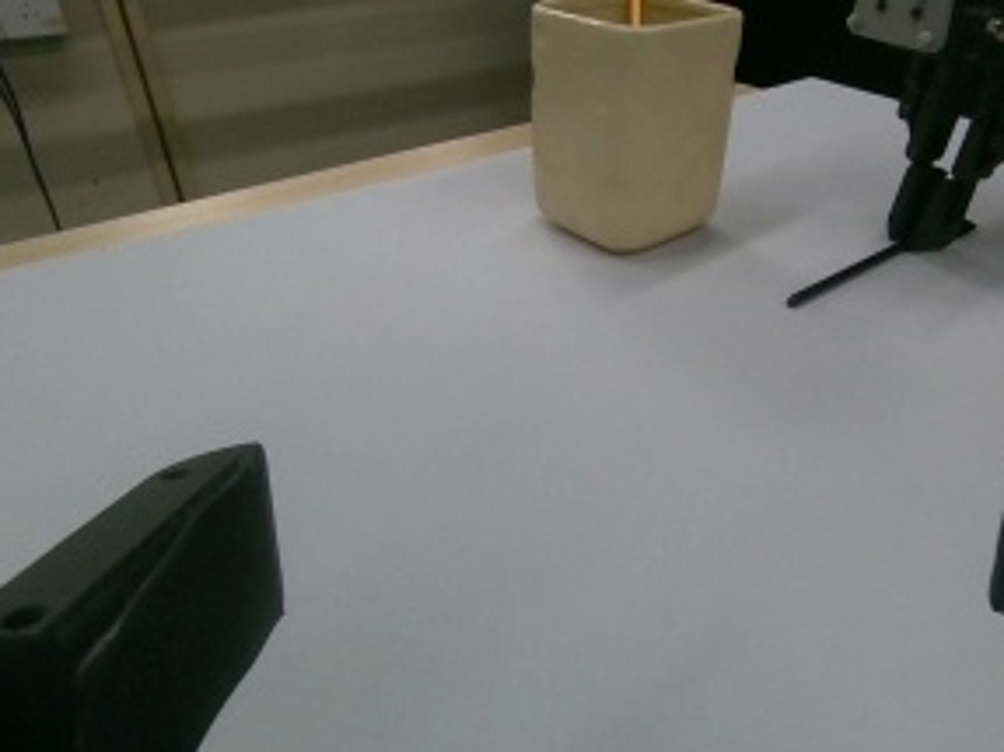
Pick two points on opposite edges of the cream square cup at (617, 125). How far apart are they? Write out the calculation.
True size ≈ 9.9 cm
Edge pixels: (533, 125), (729, 125)
Size in the image = 729 - 533 = 196 px
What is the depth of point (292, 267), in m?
0.384
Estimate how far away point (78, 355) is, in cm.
31.9
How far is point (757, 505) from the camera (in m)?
0.253
